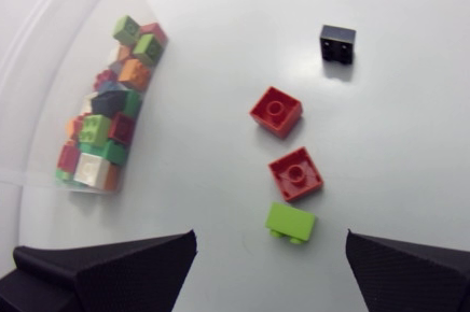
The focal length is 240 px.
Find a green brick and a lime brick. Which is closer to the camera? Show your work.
Green brick: pixel (291, 221), depth ≈ 16.4 cm
Lime brick: pixel (147, 52), depth ≈ 24.6 cm
Depths: 16.4 < 24.6
Closer: green brick
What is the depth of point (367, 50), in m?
0.211
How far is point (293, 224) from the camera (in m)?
0.163
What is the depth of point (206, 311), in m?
0.195
